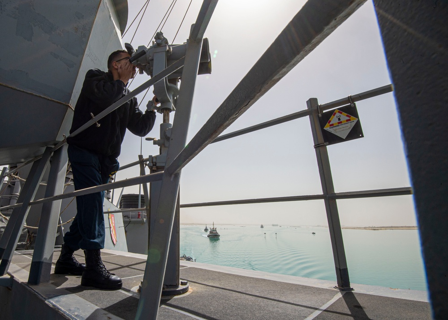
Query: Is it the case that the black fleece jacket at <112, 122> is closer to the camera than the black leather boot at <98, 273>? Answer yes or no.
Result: No.
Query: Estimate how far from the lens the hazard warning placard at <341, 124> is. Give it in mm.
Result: Around 1919 mm.
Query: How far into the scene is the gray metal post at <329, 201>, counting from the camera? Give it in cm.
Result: 179.7 cm from the camera.
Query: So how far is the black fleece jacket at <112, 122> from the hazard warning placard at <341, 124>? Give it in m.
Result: Best guess: 1.674 m.
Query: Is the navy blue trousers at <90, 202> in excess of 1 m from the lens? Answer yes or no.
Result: Yes.
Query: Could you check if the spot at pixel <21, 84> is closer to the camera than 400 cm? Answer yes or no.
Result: Yes.
